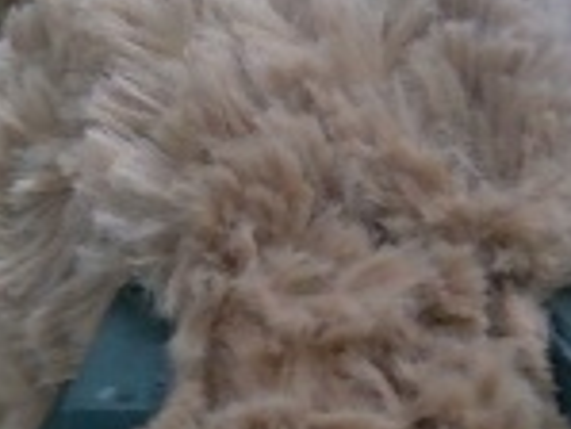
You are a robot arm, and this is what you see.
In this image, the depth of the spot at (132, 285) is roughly 8 centimeters.
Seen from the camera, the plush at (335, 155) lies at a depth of 8 centimeters.
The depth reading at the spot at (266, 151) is 8 centimeters.
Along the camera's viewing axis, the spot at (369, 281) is 8 centimeters out.
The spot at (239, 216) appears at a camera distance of 8 centimeters.
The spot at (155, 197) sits 8 centimeters from the camera.
